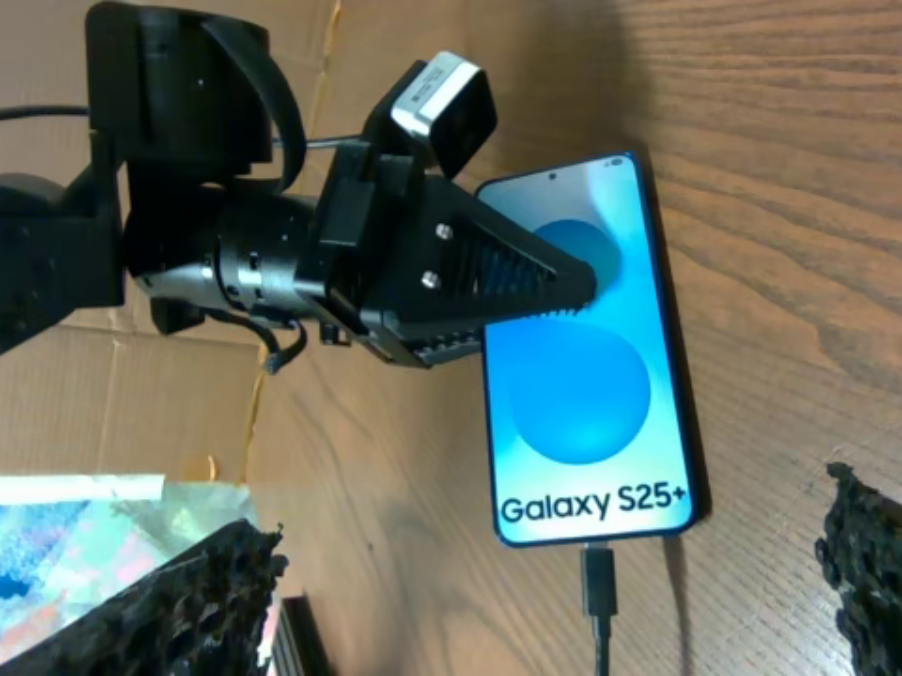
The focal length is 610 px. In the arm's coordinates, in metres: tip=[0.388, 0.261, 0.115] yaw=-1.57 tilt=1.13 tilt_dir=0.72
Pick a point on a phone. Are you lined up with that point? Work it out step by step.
Phone: at (585, 412)
Spot straight below the gripper: (900, 551)
Error right in the picture ≈ -0.089 m
Error up in the picture ≈ 0.048 m
Picture right, in the arm's axes = (cos(yaw), sin(yaw)) = (cos(-1.57), sin(-1.57)) = (0.001, -1.000)
Picture up, in the arm's axes = (-sin(yaw), cos(yaw)) = (1.000, 0.001)
Move = error right · picture right + error up · picture up = -0.089 · (0.001, -1.000) + 0.048 · (1.000, 0.001) = (0.048, 0.089) m
Goal = tip + move = (0.388, 0.261) + (0.048, 0.089) = (0.436, 0.350) m
Length of the move = √(0.048² + 0.089²) = 0.101 m
Lined up (within 0.02 m)? 0.101 ≥ 0.02, so no
